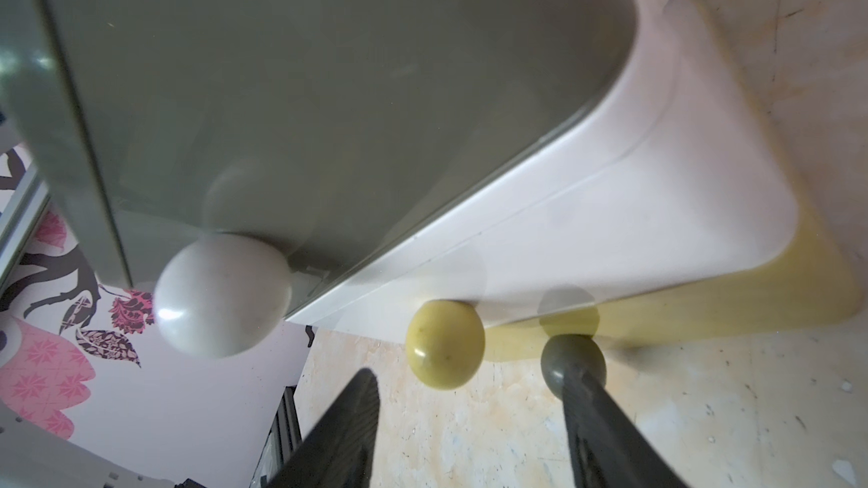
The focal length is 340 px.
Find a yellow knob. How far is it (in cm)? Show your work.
Position in the image: (445, 331)
Edges: (405, 345), (484, 345)
Size in pixels = 484 - 405 = 79 px
True size ≈ 2.7 cm
Distance = focal length × true size / size in pixels = 340 × 2.7 / 79 = 11.6 cm
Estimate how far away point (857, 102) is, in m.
0.14
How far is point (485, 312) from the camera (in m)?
0.14
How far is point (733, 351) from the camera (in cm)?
14.3
